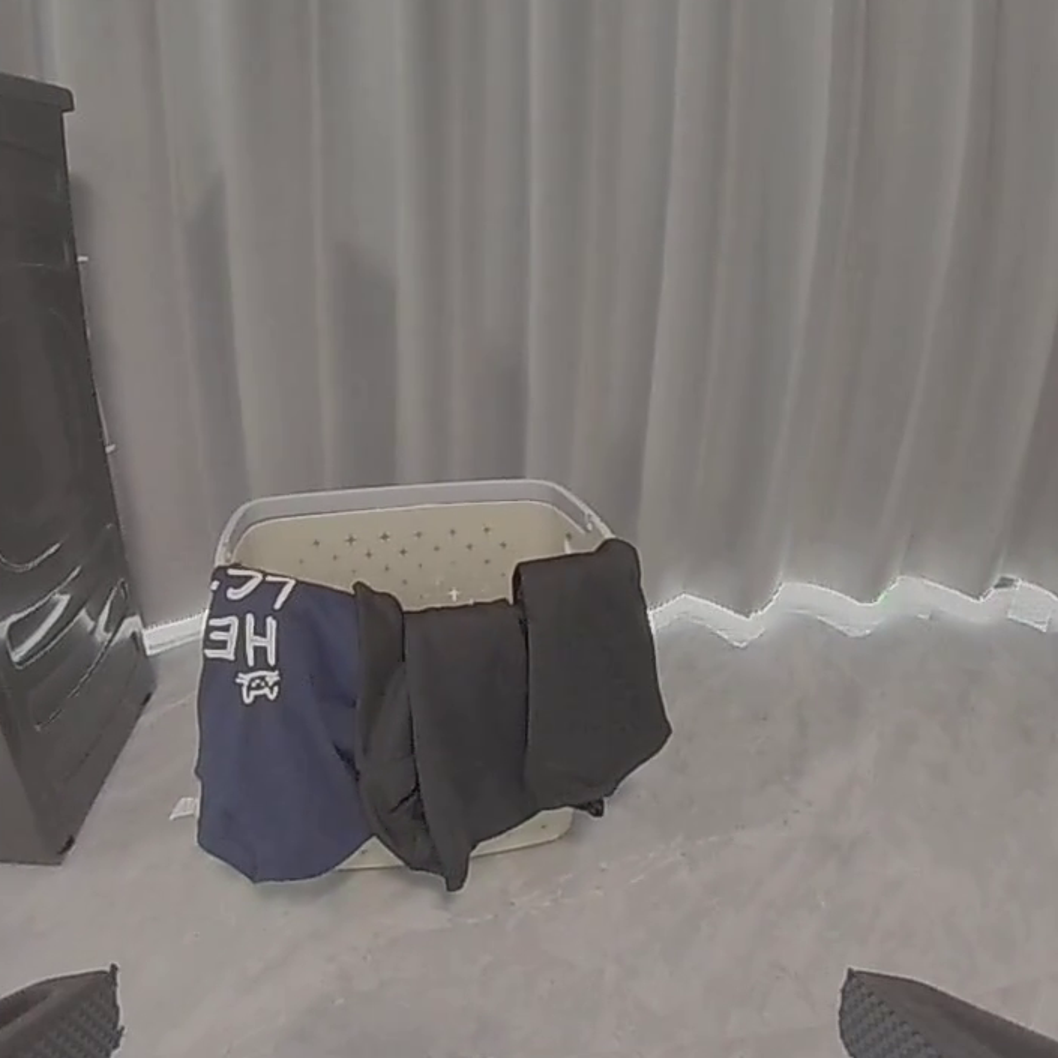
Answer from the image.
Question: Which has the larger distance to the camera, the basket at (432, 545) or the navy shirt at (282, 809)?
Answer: basket

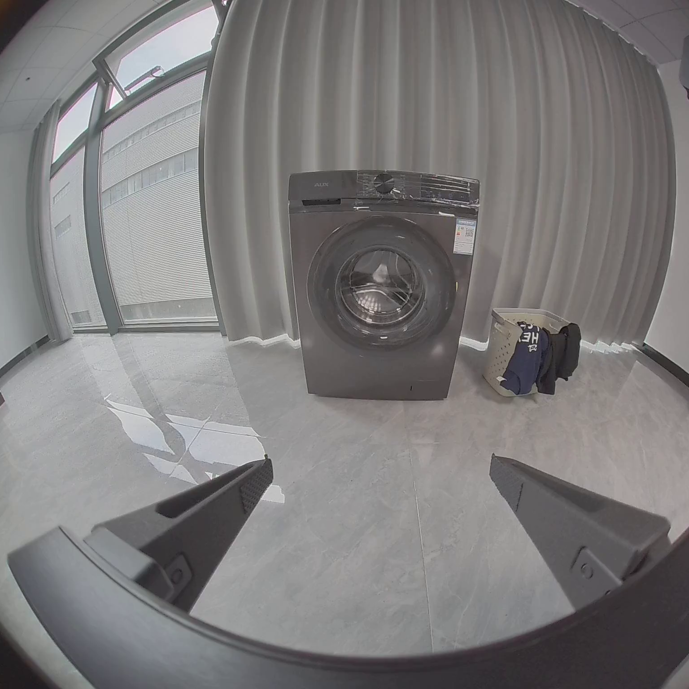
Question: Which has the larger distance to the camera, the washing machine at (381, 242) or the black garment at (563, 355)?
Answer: black garment

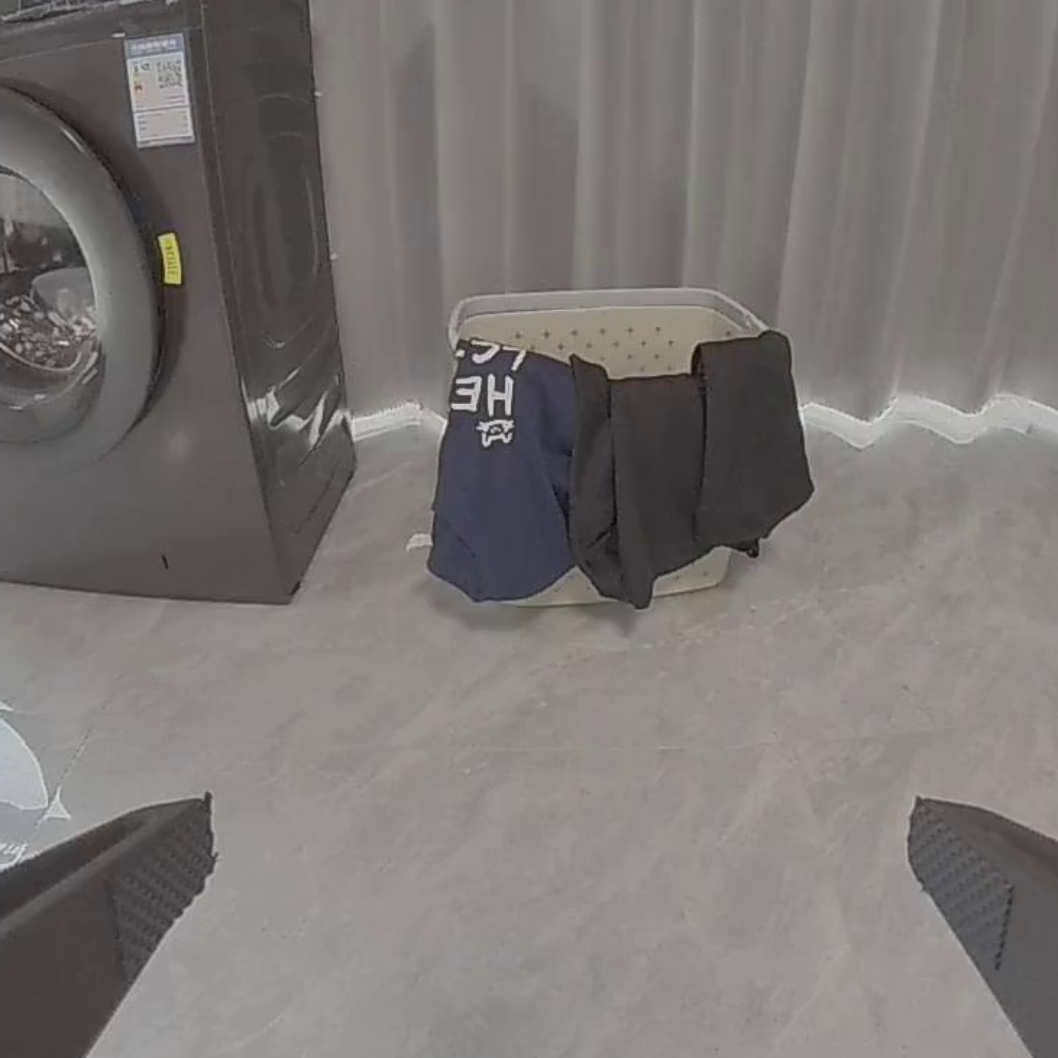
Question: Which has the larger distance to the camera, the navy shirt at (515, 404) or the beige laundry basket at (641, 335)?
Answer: beige laundry basket

